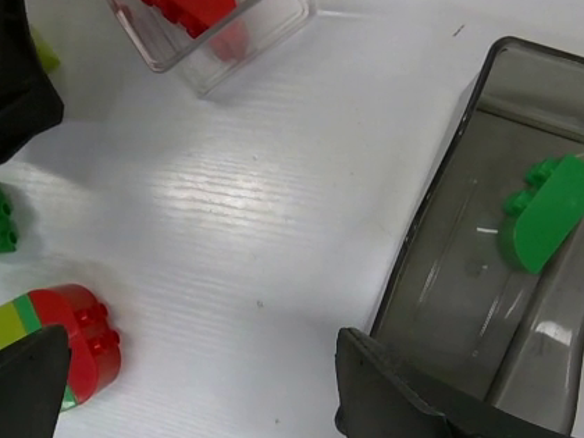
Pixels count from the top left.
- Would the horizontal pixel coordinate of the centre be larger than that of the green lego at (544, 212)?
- No
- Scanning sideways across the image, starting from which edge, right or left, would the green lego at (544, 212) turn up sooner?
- Right
